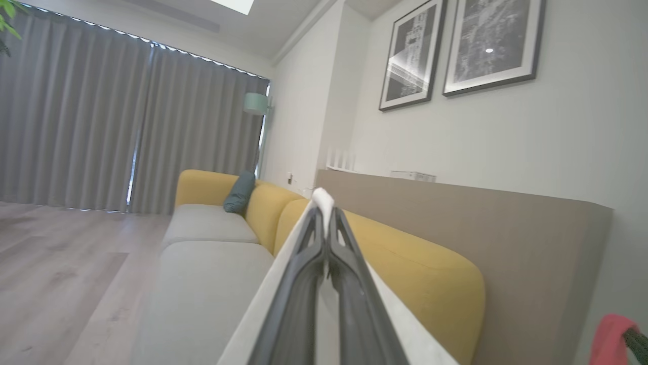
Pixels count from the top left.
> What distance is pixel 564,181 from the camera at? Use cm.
83.9 cm.
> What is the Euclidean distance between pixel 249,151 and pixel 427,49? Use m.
2.785 m.
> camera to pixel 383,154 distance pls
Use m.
1.694 m.
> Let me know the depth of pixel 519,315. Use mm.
684 mm.
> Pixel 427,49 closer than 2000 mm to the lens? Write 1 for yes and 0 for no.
1
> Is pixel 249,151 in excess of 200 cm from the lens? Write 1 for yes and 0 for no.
1
